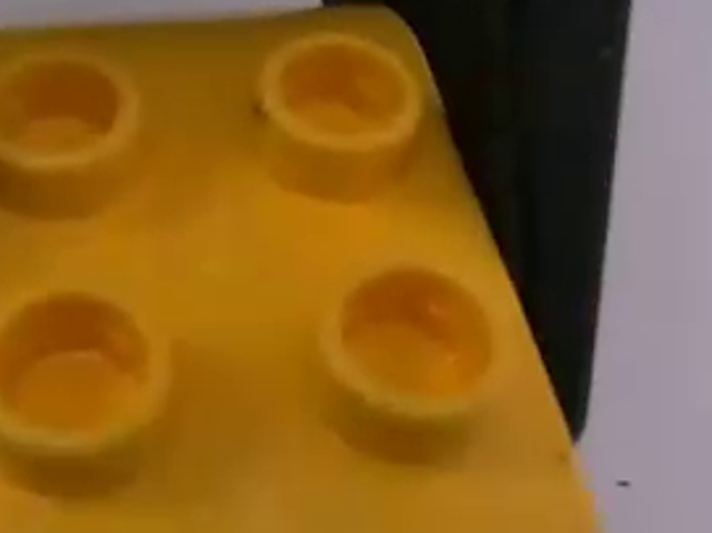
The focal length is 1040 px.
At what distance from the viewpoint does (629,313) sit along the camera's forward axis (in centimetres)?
14.3

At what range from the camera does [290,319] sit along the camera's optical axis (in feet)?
0.19

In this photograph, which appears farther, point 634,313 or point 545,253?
point 634,313

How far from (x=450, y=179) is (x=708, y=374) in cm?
8.5

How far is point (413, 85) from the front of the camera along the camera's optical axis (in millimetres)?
65

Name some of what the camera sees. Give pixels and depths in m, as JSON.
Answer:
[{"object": "studded yellow block", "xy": [211, 237], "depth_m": 0.060}]

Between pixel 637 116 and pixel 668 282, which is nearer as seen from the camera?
pixel 668 282

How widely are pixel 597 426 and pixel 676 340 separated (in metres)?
0.02

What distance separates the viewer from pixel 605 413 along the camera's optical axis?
13.2 centimetres

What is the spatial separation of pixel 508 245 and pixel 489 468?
0.58 inches

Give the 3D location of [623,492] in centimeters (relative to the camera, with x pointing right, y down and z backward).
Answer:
(3.0, 2.6, -12.6)

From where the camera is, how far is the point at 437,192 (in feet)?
0.21

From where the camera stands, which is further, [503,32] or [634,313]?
[634,313]

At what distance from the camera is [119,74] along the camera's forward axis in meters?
0.06

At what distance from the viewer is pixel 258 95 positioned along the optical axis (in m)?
0.06

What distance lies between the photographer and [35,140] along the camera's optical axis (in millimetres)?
62

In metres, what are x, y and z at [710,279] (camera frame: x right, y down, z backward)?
(0.047, 0.001, -0.149)
